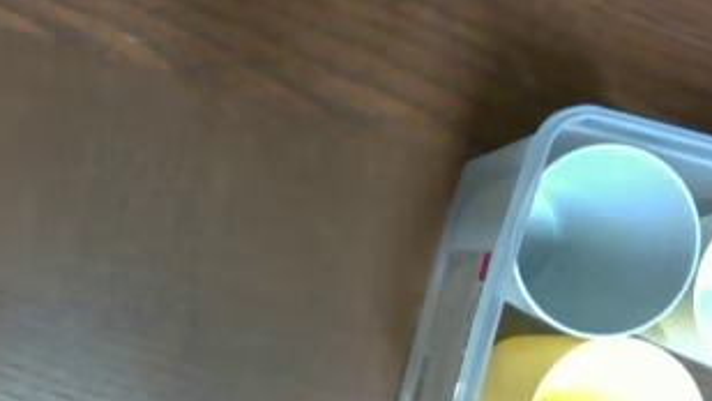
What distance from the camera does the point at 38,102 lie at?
339 millimetres

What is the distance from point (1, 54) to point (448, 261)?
0.770ft

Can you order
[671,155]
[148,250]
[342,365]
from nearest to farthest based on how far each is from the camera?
[671,155] → [148,250] → [342,365]

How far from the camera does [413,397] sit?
369 mm

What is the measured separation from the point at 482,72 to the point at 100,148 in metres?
0.19

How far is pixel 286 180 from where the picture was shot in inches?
14.58

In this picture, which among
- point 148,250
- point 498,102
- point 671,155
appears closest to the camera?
point 671,155

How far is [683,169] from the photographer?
0.33m

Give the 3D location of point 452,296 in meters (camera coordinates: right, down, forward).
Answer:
(0.041, 0.043, 0.345)

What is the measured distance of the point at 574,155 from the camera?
312 mm

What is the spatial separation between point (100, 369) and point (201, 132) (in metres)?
0.12

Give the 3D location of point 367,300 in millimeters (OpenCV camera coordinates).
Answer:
(4, 50, 379)

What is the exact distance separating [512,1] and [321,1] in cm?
9.7

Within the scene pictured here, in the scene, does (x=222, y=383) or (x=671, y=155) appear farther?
(x=222, y=383)

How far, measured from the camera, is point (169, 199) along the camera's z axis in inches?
13.95

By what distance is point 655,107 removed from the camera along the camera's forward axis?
423 millimetres

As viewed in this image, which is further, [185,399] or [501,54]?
[501,54]

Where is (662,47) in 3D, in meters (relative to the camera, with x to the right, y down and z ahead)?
(0.152, -0.077, 0.425)

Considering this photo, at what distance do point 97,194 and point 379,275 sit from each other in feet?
0.47

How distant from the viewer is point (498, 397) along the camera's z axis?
33.0 centimetres

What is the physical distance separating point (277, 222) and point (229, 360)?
72 millimetres

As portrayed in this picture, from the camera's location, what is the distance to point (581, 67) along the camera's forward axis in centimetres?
41.3
